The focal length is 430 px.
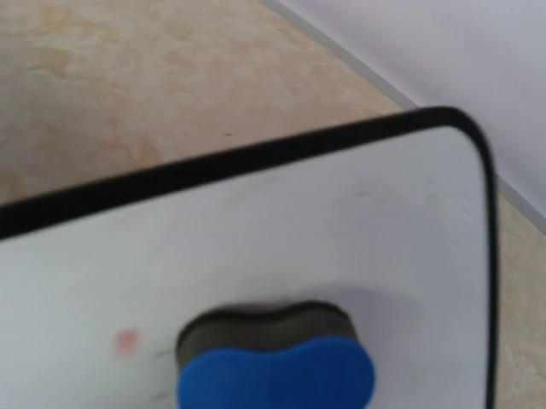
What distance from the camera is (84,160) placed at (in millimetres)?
287

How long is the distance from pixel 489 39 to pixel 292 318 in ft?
1.179

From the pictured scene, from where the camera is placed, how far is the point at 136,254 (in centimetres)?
8.3

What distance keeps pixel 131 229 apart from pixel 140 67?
0.283m

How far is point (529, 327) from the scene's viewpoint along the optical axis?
13.77 inches

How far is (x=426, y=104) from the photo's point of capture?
42.6cm

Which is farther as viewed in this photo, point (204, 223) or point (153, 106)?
point (153, 106)

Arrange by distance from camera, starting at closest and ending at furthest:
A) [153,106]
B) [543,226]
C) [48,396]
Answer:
[48,396] < [153,106] < [543,226]

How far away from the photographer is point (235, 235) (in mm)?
90

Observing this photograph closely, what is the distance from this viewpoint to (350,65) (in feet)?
1.339

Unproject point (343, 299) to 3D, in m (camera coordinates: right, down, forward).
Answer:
(0.017, 0.022, 0.099)

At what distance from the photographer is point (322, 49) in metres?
0.401

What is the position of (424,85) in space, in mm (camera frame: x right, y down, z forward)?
(156, -120, 415)

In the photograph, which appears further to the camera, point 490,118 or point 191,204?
point 490,118

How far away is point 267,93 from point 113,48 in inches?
5.19

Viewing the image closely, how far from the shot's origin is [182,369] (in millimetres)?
72

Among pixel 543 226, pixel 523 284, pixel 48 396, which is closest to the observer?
pixel 48 396

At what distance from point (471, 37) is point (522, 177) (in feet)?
0.540

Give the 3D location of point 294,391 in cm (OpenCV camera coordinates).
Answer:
(0.5, 3.2, 7.2)

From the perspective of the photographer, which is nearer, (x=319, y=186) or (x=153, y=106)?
(x=319, y=186)

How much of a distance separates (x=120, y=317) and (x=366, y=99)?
0.351m

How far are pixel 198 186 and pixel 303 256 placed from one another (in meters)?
0.028

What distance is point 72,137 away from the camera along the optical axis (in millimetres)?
291
